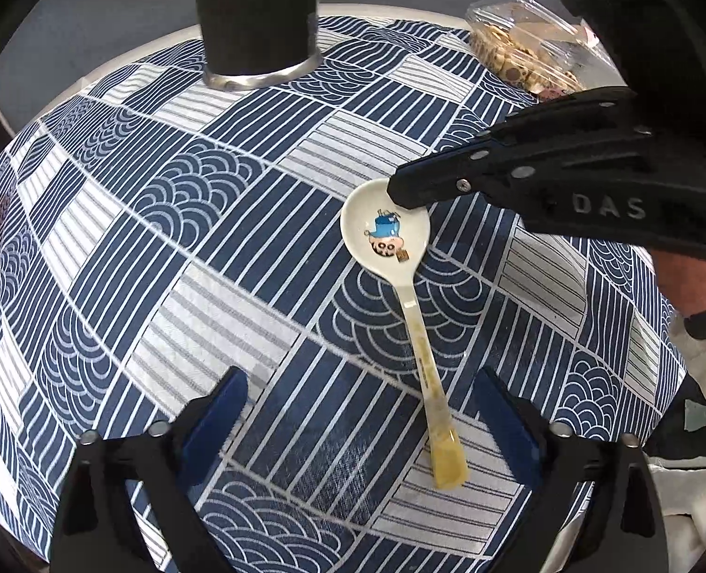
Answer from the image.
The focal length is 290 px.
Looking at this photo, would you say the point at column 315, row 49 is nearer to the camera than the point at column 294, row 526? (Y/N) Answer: N.
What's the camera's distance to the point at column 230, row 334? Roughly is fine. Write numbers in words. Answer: One hundred twenty-six millimetres.
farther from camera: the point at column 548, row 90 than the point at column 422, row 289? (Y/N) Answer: Y.
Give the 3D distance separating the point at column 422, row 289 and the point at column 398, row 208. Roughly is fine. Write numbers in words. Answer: Forty-two millimetres.
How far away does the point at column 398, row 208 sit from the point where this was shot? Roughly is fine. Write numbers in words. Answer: One hundred thirty-four millimetres.
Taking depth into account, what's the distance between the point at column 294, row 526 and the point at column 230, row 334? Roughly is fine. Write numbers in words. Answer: Ninety-nine millimetres.
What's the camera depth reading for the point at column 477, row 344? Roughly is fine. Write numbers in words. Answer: One hundred thirty-seven millimetres.
